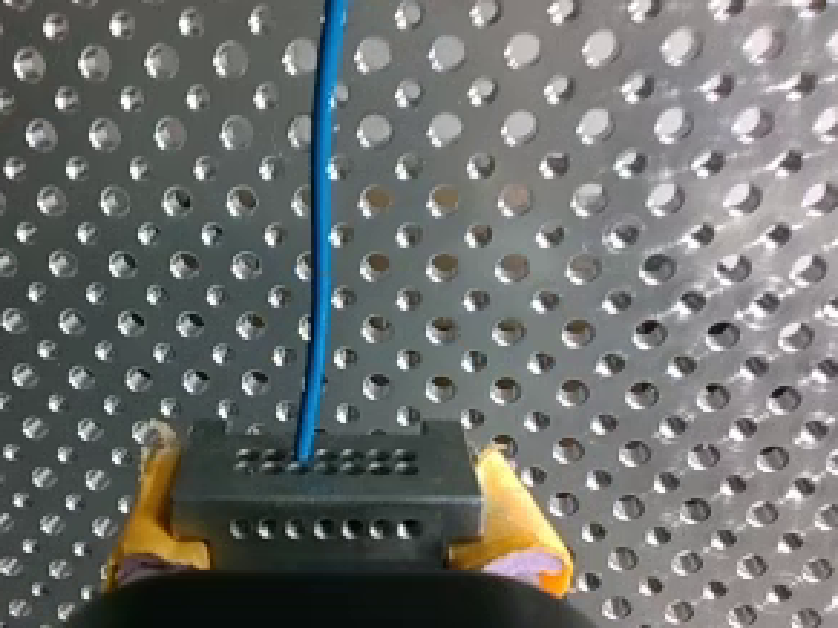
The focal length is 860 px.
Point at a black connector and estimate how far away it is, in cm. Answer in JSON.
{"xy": [323, 488], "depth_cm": 11.6}
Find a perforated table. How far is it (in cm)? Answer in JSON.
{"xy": [706, 283], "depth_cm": 24.8}
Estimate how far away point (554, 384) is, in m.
0.267
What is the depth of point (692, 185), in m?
0.238
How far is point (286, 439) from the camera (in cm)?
12.7
